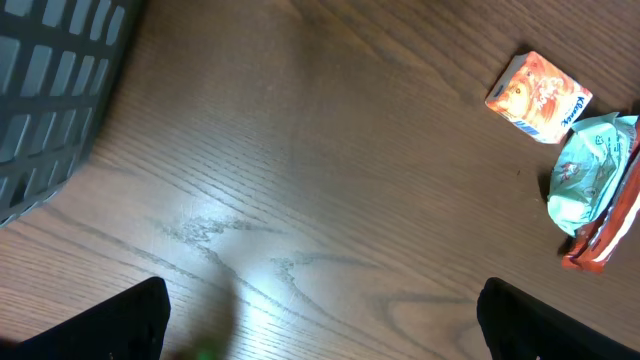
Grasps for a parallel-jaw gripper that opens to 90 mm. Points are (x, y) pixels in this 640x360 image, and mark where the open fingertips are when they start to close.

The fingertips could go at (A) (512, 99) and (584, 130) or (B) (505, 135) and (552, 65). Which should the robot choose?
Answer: B

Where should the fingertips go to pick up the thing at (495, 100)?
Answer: [[497, 137], [552, 57]]

